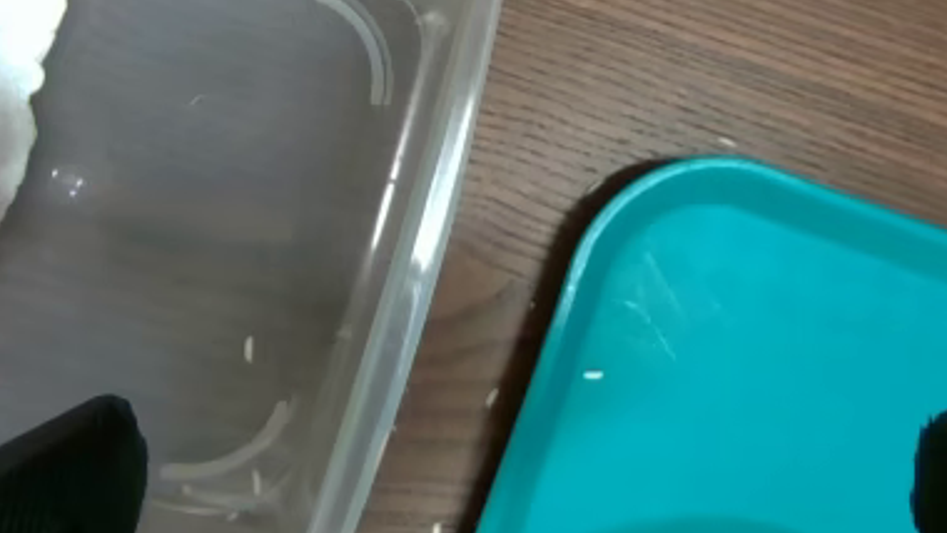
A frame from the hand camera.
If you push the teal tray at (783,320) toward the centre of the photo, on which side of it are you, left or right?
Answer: right
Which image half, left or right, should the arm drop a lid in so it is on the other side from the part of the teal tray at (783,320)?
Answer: left
